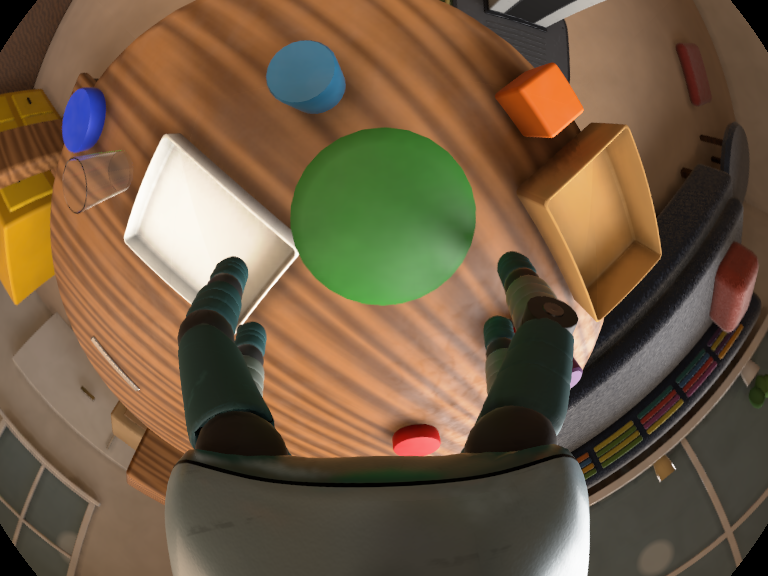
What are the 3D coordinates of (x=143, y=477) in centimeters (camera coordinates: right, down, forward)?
(-95.2, 75.0, 57.6)

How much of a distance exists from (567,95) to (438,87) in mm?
131

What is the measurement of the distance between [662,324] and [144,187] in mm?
1714

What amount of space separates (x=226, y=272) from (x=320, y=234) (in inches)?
1.73

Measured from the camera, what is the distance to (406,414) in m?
0.472

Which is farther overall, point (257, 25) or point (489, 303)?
point (489, 303)

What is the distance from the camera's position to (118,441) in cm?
123.9

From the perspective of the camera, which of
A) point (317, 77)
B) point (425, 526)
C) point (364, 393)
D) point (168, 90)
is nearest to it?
point (425, 526)

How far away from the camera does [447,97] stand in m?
0.227

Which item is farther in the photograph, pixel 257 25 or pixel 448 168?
pixel 257 25

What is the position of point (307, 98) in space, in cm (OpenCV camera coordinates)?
(-5.9, -14.7, 17.0)

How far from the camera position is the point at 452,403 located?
1.518ft

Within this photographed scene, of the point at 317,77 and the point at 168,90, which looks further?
the point at 168,90

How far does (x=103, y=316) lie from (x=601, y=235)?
905 mm

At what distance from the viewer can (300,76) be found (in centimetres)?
16.0

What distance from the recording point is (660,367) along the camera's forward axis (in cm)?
95.9

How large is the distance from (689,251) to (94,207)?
2.075 meters

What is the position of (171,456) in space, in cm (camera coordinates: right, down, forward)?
(-90.5, 71.8, 74.4)

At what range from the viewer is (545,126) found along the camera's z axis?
190 millimetres

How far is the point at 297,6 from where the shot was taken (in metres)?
0.164

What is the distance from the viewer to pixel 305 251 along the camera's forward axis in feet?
0.393

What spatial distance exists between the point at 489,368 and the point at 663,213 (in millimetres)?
1806

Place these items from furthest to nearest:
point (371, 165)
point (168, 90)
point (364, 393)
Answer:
point (364, 393) → point (168, 90) → point (371, 165)
